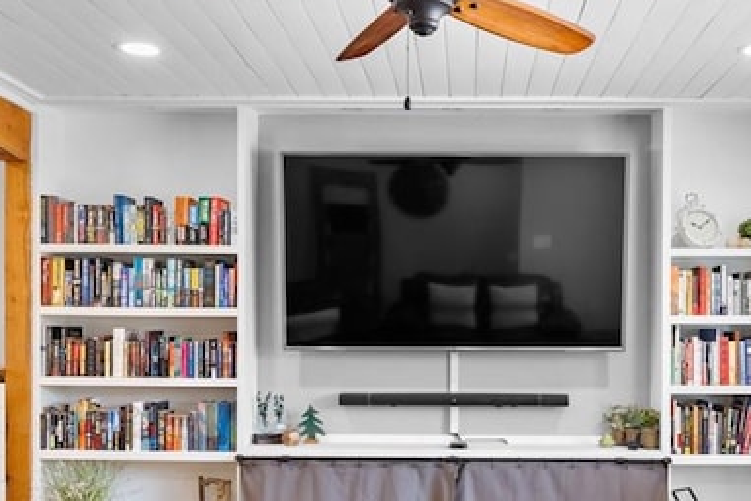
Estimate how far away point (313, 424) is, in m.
4.41
